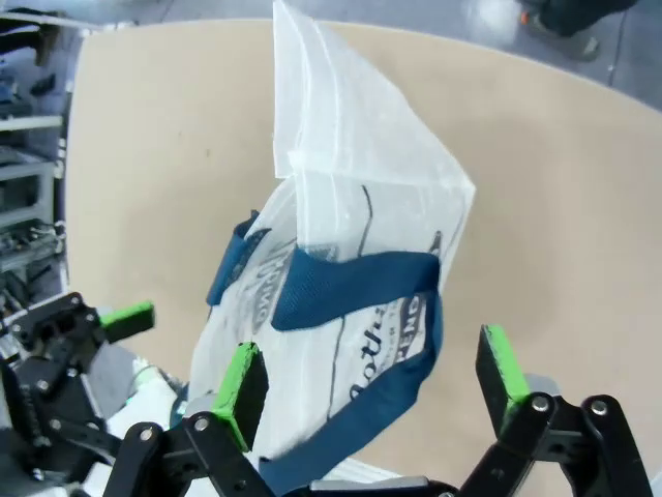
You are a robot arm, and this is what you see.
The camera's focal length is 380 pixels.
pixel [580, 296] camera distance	36.1 centimeters
